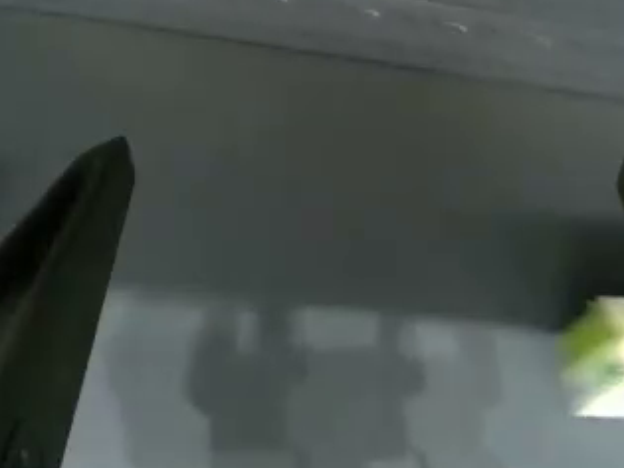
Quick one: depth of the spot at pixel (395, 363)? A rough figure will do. ~293 mm
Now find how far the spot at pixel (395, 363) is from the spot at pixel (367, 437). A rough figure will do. ~35 mm
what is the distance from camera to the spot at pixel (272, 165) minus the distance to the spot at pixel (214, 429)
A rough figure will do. ~69 mm
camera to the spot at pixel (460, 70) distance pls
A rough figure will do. ~392 mm
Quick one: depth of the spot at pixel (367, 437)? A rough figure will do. ~275 mm
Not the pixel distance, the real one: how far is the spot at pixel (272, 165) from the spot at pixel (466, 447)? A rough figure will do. ~165 mm
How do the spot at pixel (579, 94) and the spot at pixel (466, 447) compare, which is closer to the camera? the spot at pixel (466, 447)
